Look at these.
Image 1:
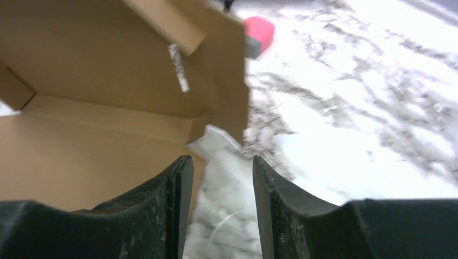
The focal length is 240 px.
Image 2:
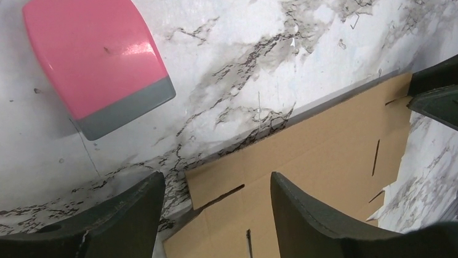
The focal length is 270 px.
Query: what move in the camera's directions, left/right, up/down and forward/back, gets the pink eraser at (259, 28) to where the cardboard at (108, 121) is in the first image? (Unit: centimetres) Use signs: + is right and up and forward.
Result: [-16.6, -11.5, -3.5]
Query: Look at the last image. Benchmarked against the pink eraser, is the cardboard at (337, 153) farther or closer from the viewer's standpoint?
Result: farther
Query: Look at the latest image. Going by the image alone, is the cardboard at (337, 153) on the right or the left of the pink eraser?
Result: right
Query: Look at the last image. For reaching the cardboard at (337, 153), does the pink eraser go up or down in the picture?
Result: down
